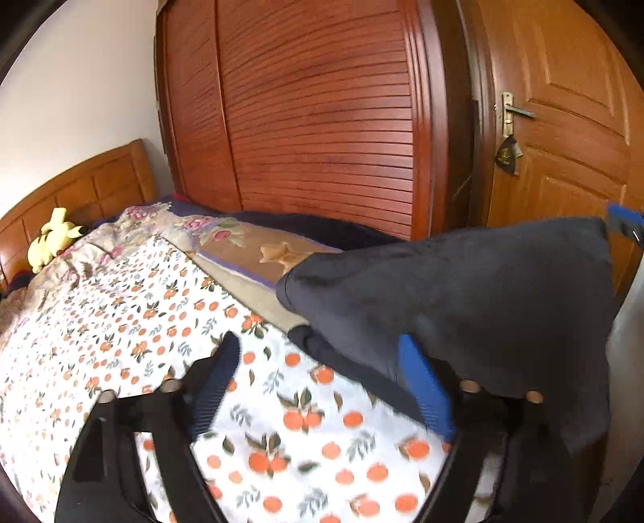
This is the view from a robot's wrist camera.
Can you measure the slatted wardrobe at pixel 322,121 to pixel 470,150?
50.4 cm

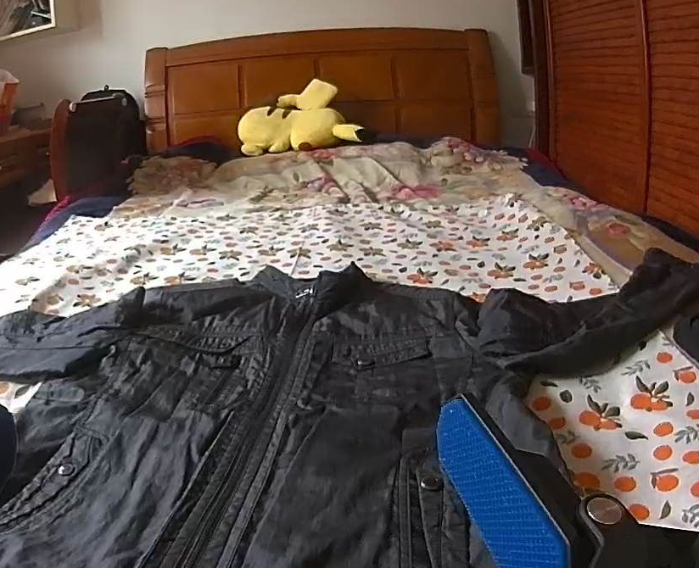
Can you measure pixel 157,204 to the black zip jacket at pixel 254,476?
125.9 cm

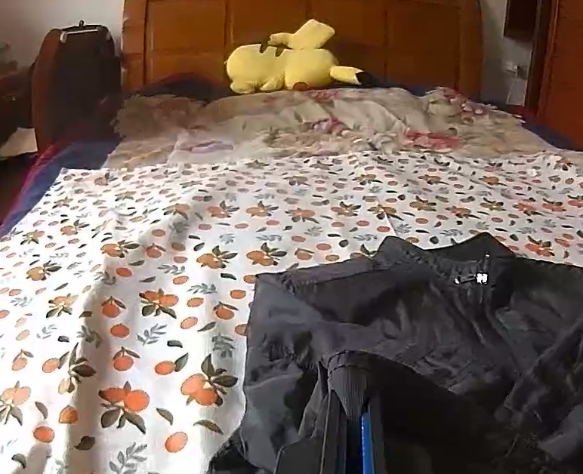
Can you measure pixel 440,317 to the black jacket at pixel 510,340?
7.9 cm

